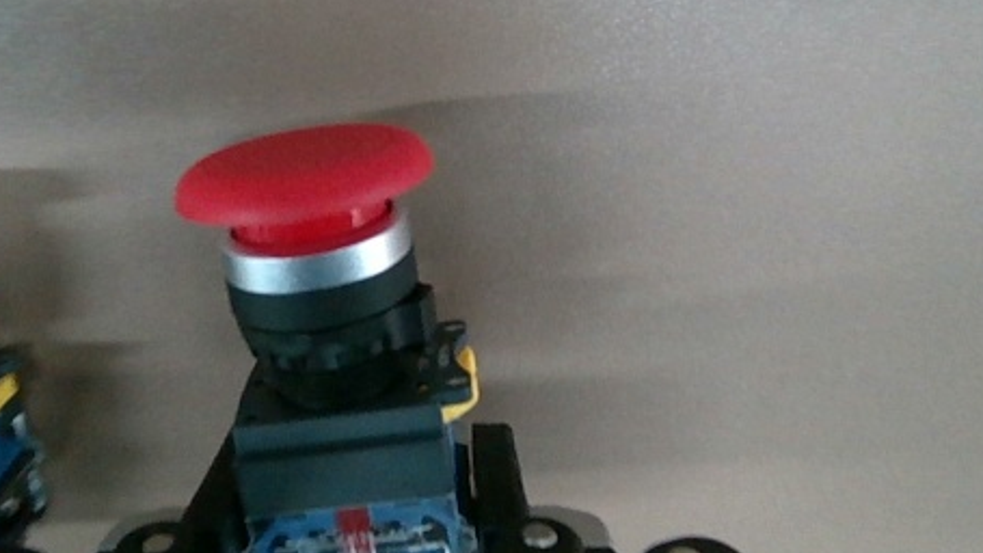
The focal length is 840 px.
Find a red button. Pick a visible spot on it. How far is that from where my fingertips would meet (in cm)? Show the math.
Where the fingertips would meet: at (369, 467), depth ≈ 16.4 cm
Red button: at (305, 191), depth ≈ 12.8 cm
Forward = object depth - fingertip depth = 12.8 - 16.4 = -3.6 cm
Right of the fingertips ≈ -0.7 cm
Down from the fingertips ≈ -5.5 cm
Straight-line distance = √(forward² + right² + down²) = √((-3.6)² + (-0.7)² + (-5.5)²) = 6.6 cm
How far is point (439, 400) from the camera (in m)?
0.133
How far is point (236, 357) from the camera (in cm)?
17.7
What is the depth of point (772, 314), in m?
0.172
